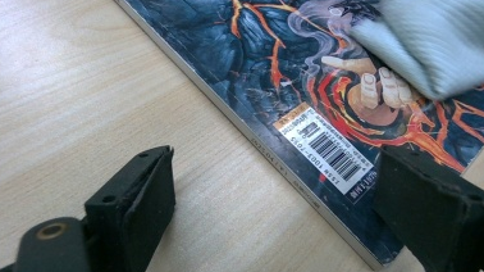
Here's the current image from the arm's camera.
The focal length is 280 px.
(1) What's your best estimate of how long the white barcode label is?
Solution: approx. 4 cm
(2) I want to know how far the white barcode label at x=330, y=152 is from the book at x=259, y=42.
Solution: approx. 7 cm
